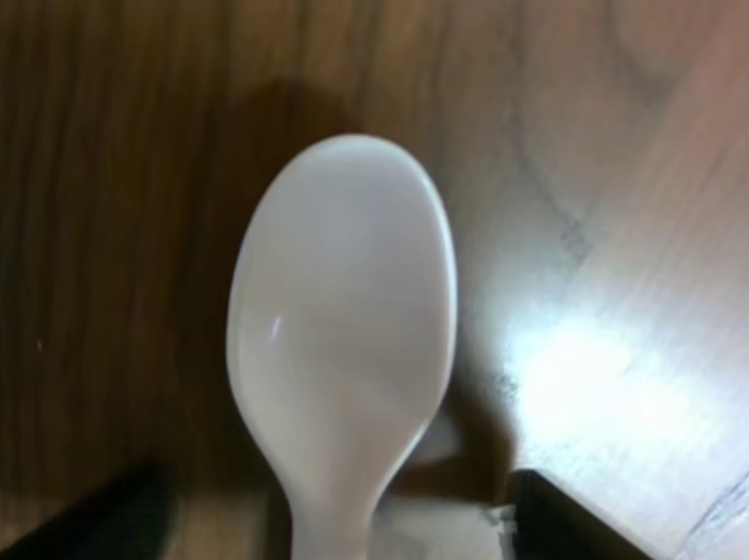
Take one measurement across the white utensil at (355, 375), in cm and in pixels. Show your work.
Physical size ≈ 3.4 cm
Edges: (230, 375), (448, 375)
Apparent size = 448 − 230 = 218 px
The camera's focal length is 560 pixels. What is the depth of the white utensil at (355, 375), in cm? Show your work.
Distance from the camera = focal length × physical size ÷ apparent size = 560 × 3.4 ÷ 218 = 8.7 cm
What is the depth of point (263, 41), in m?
0.072
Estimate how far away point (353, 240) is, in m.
0.081
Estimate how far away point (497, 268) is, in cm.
8.3
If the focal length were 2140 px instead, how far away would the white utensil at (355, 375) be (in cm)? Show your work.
Distance from the camera = focal length × physical size ÷ apparent size = 2140 × 3.4 ÷ 218 = 33.4 cm
